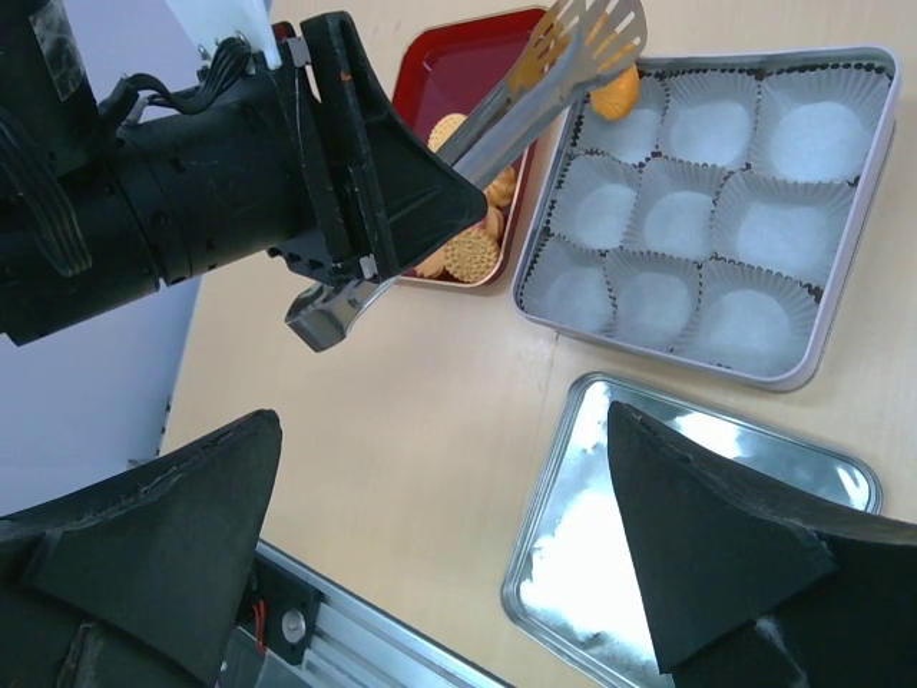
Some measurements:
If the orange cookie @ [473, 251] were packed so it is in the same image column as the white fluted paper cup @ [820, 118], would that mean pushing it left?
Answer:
no
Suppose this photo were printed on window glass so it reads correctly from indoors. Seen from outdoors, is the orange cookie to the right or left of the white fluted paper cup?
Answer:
right
